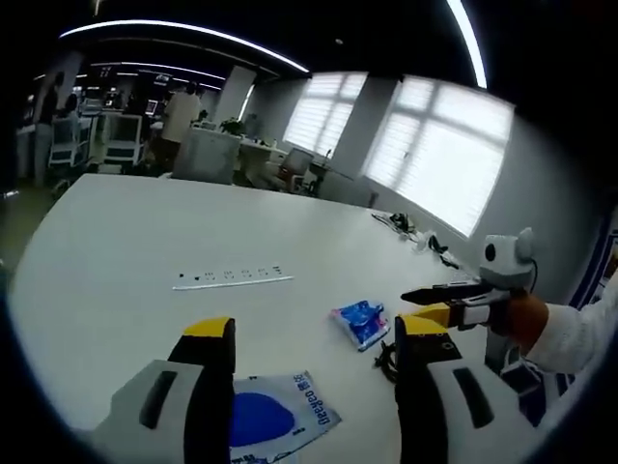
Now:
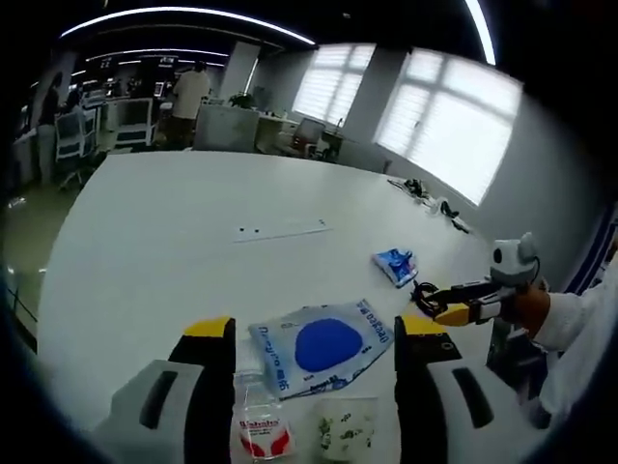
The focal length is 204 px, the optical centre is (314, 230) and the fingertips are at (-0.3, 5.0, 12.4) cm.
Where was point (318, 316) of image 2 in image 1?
[243, 389]
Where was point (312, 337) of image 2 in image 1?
[238, 410]
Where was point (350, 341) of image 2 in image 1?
[279, 420]
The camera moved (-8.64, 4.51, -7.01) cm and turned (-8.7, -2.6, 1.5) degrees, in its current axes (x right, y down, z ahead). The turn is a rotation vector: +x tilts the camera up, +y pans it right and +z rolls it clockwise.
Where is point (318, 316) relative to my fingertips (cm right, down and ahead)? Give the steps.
In image 1: (243, 389)
Lens distortion: too large to triangulate
Estimated depth ≈ 29.6 cm
Right of the camera ≈ 0.5 cm
Down from the camera ≈ 13.4 cm
From the fingertips = (right, down, depth) − fingertips = (0.5, 13.4, 29.6) − (-0.3, 5.0, 12.4) = (0.8, 8.4, 17.2) cm
Between the fingers? no
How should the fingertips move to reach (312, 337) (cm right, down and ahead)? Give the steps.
In image 1: (238, 410)
Lens distortion: too large to triangulate
Estimated depth ≈ 26.2 cm
Right of the camera ≈ -0.3 cm
Down from the camera ≈ 15.4 cm
From the fingertips = (right, down, depth) − fingertips = (-0.3, 15.4, 26.2) − (-0.3, 5.0, 12.4) = (0.0, 10.4, 13.8) cm
Between the fingers? no
